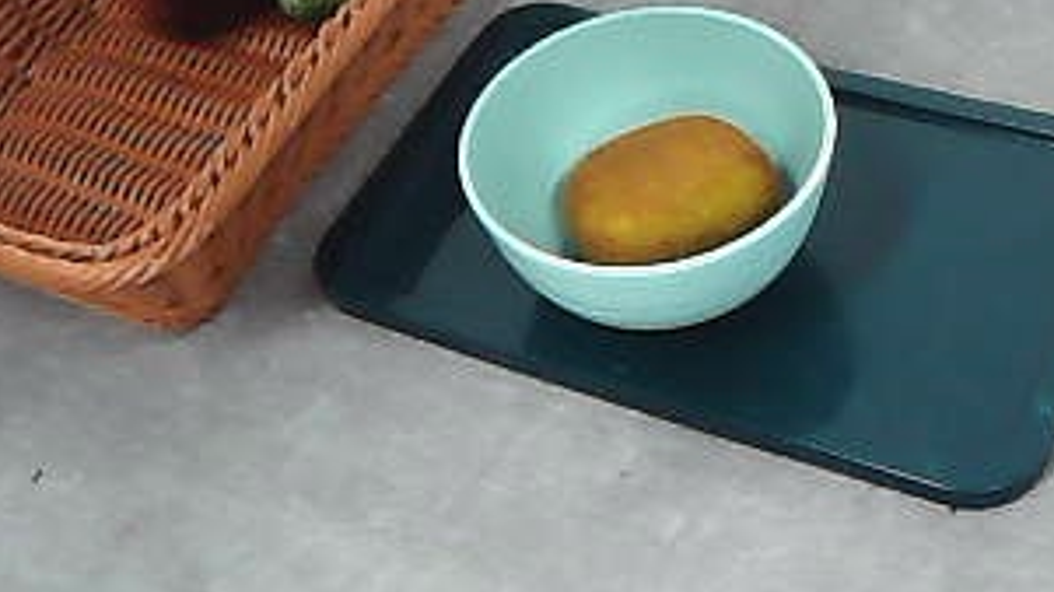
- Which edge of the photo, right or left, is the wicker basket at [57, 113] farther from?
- Right.
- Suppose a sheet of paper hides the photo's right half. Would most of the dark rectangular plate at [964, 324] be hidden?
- Yes.
